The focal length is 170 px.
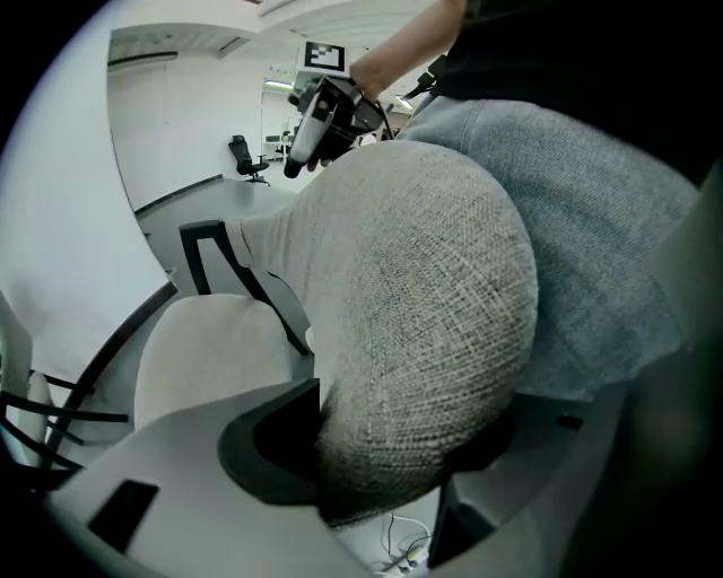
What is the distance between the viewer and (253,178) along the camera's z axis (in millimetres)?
2681

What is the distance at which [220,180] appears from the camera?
7.681ft

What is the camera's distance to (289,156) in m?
0.16

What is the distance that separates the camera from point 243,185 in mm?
2274

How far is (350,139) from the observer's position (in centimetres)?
19.6

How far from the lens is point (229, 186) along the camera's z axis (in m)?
2.14

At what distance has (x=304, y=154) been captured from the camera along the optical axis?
15.7 centimetres

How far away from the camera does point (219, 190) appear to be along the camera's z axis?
1.98 meters
